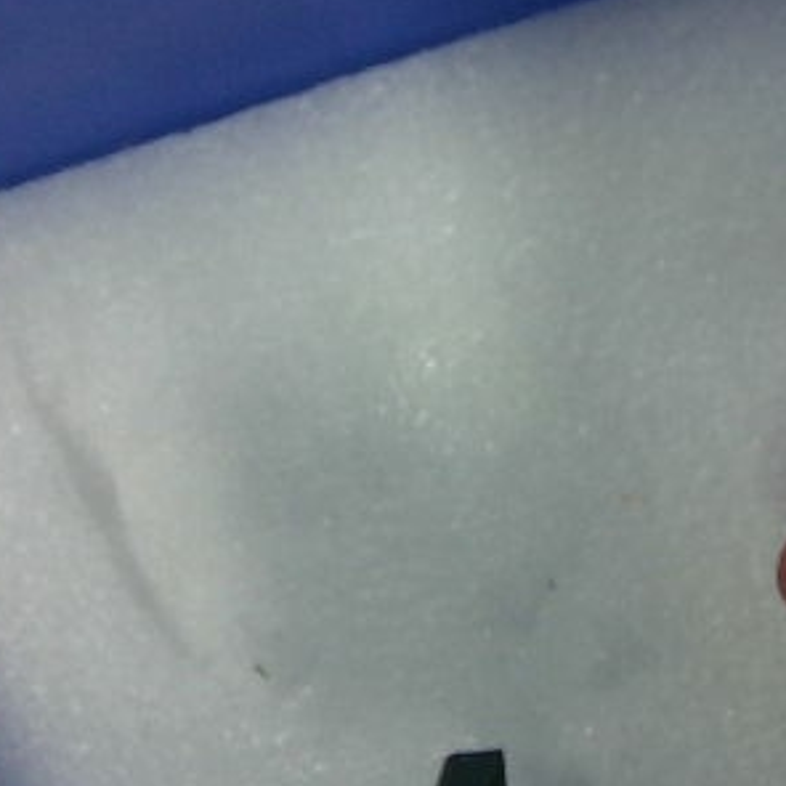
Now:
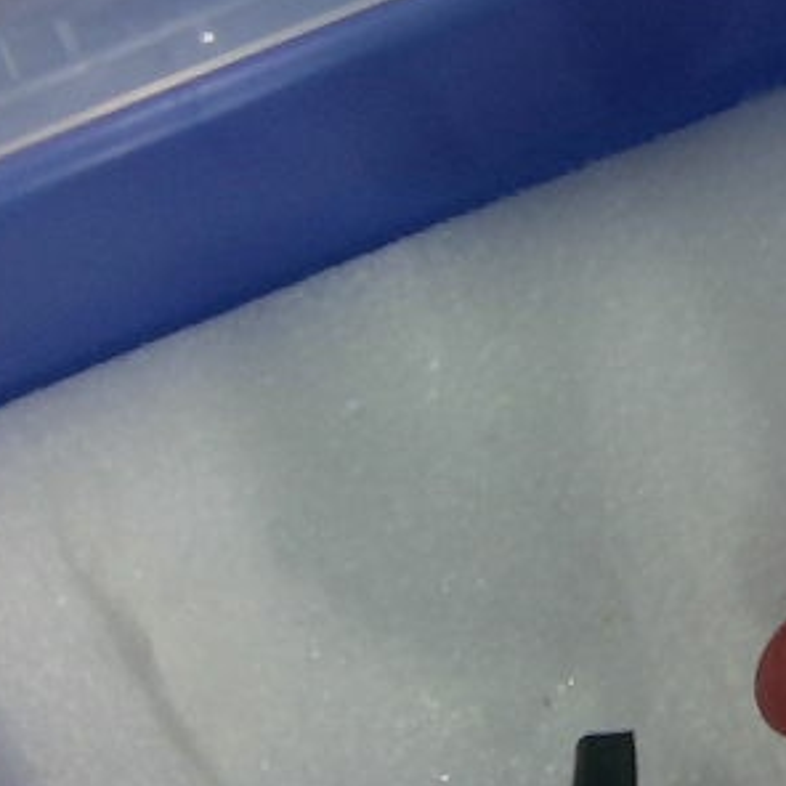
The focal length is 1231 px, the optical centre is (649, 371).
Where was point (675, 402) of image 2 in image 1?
[719, 262]
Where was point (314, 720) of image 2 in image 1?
[292, 585]
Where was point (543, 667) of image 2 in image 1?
[549, 547]
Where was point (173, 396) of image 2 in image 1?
[155, 209]
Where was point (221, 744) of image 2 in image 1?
[187, 603]
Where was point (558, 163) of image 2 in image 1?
out of view
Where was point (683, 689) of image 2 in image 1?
[702, 582]
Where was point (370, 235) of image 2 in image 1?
[389, 40]
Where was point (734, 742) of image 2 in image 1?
[752, 644]
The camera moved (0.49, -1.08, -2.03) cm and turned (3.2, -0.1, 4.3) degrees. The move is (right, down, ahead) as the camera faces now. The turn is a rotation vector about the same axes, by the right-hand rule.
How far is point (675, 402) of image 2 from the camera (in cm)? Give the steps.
In image 1: (719, 262)
Lens distortion: small
With the camera's turn undone = (719, 262) rotated by (-3.2, 0.1, -4.3) degrees = (715, 326)
Parallax in y = 326 - 402 = -76 px
Pixels from centre = 326 - 371 = -45 px
Depth = (focal length * move down - pixels from centre * move ahead) / parallax = (1231 * (-1.08) - (-45) * (-2.03)) / (-76) = (-1329.48 - 91.35) / (-76) = -1420.83 / (-76) = 18.7 cm
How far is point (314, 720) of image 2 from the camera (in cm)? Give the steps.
In image 1: (292, 585)
Lens distortion: small
With the camera's turn undone = (292, 585) rotated by (-3.2, 0.1, -4.3) degrees = (310, 683)
Parallax in y = 683 - 720 = -37 px
Pixels from centre = 683 - 371 = 312 px
Depth = (focal length * move down - pixels from centre * move ahead) / parallax = (1231 * (-1.08) - 312 * (-2.03)) / (-37) = (-1329.48 - (-633.36)) / (-37) = -696.12 / (-37) = 18.8 cm
